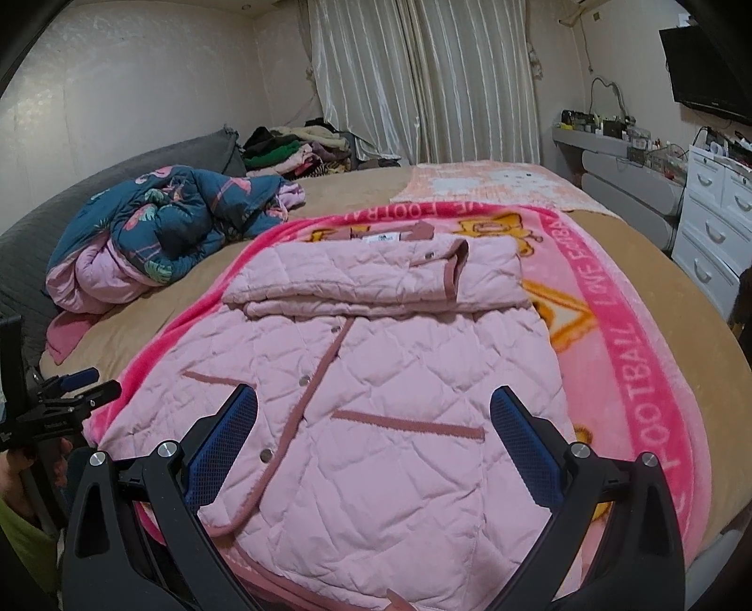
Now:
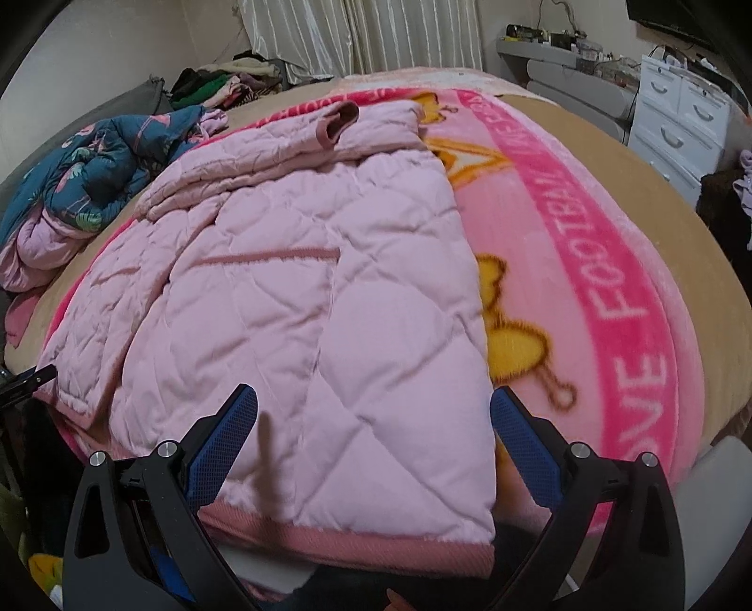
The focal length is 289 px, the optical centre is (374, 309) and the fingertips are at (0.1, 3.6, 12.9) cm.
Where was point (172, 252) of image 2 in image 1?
[296, 380]
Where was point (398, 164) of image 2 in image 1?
[514, 330]
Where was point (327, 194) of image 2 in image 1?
[460, 359]
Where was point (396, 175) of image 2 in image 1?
[515, 345]
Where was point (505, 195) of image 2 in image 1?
[592, 362]
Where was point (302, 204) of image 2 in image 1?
[437, 366]
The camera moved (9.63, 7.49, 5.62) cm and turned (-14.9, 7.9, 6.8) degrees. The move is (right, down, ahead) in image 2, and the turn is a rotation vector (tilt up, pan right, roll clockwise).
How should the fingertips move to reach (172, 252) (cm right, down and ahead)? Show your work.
Same point in image 1: (296, 380)
Lens distortion: too large to triangulate
Depth ≈ 25.3 cm
Right of the camera ≈ -21.8 cm
Down from the camera ≈ -6.1 cm
Offset = (right, down, depth) - fingertips = (-21.8, -6.1, 25.3) - (0.1, 3.6, 12.9) = (-21.9, -9.7, 12.4) cm
Would closing now pinch that exact spot? no
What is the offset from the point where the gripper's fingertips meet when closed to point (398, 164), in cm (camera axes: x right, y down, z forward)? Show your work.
Same point in image 1: (514, 330)
Lens distortion: too large to triangulate
Depth ≈ 27.8 cm
Right of the camera ≈ 2.6 cm
Down from the camera ≈ -15.3 cm
Offset = (right, down, depth) - fingertips = (2.6, -15.3, 27.8) - (0.1, 3.6, 12.9) = (2.5, -18.9, 14.9) cm
Would closing now pinch that exact spot? no
